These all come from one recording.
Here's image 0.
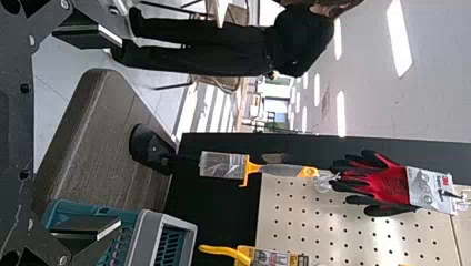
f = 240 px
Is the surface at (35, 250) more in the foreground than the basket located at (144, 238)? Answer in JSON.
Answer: {"value": true}
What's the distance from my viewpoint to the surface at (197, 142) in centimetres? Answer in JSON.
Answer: {"value_cm": 70.2}
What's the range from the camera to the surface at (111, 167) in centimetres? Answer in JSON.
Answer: {"value_cm": 43.8}
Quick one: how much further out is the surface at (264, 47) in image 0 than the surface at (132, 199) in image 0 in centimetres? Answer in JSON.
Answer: {"value_cm": 79.2}
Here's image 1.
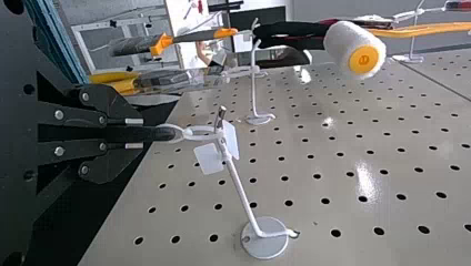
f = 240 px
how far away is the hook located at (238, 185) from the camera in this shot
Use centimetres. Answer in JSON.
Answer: {"value_cm": 14.7}
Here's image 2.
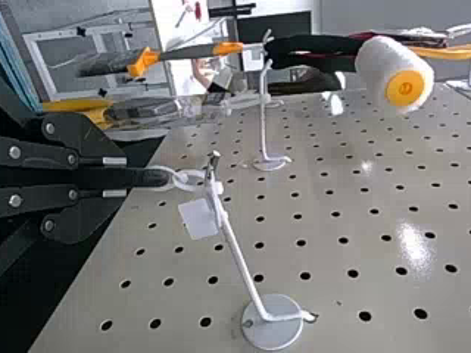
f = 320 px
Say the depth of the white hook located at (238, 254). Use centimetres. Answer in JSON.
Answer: {"value_cm": 15.0}
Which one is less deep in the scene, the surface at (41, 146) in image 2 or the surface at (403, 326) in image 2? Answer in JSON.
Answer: {"value": "surface at (41, 146) in image 2"}
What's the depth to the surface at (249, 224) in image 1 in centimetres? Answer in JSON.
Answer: {"value_cm": 17.8}
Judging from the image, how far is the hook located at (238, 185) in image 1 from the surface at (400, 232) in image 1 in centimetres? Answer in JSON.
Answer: {"value_cm": 11.6}
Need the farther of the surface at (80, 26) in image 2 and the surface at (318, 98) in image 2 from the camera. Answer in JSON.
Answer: {"value": "surface at (80, 26) in image 2"}
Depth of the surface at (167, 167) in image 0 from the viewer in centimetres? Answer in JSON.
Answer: {"value_cm": 61.9}
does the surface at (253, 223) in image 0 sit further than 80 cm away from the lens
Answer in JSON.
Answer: {"value": false}
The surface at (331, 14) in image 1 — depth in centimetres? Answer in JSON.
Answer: {"value_cm": 360.5}
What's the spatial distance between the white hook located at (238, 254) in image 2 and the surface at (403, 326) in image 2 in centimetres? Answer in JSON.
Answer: {"value_cm": 9.5}
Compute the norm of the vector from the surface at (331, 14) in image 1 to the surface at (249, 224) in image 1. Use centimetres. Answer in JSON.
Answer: {"value_cm": 412.5}
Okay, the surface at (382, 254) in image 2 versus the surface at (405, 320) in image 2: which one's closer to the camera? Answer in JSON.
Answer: {"value": "surface at (405, 320) in image 2"}
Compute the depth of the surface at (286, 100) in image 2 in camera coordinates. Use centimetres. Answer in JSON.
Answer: {"value_cm": 47.0}
